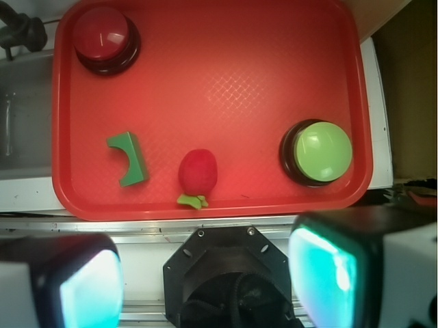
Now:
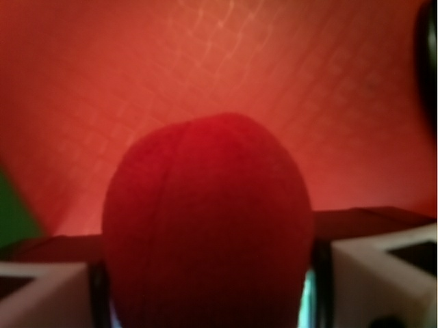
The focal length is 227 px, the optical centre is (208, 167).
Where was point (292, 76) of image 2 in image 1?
[245, 142]
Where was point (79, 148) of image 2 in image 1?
[171, 148]
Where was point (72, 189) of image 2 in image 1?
[164, 161]
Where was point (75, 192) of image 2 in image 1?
[165, 163]
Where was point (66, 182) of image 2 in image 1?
[163, 158]
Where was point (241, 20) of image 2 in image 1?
[232, 121]
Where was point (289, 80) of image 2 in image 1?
[244, 143]
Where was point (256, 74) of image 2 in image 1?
[234, 139]
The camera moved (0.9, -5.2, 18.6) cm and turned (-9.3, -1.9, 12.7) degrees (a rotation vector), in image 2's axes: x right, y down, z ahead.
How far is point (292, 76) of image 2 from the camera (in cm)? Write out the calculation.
In image 1: (245, 142)
Lens distortion: small
Corrected for the turn = (245, 142) rotated by (9.3, 1.9, -12.7) degrees = (243, 95)
Disparity in x = 243 - 292 = -49 px
Pixels from centre = 243 - 208 = 35 px
Depth = (focal length · move right - pixels from centre · move ahead) / disparity = (227 · 0.9 - 35 · 18.6) / (-49) = (204.3 - 651) / (-49) = -446.7 / (-49) = 9.1 cm
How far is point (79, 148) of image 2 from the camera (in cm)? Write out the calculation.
In image 1: (171, 148)
Lens distortion: small
Corrected for the turn = (171, 148) rotated by (9.3, 1.9, -12.7) degrees = (170, 119)
Disparity in x = 170 - 79 = 91 px
Pixels from centre = 170 - 208 = -38 px
Depth = (focal length · move right - pixels from centre · move ahead) / disparity = (227 · 0.9 - (-38) · 18.6) / 91 = (204.3 - (-706.8)) / 91 = 911.1 / 91 = 10.0 cm
